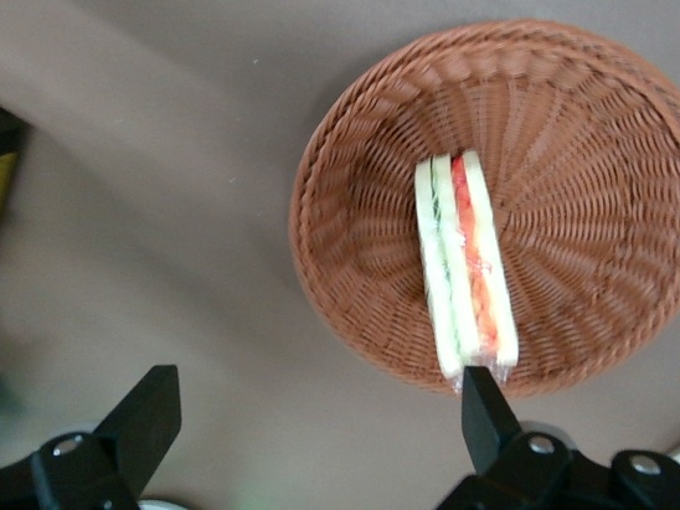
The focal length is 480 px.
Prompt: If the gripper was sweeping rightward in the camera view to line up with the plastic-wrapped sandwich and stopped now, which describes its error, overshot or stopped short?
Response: Stopped short.

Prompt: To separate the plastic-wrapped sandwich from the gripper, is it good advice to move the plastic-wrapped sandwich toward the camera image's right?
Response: Yes.

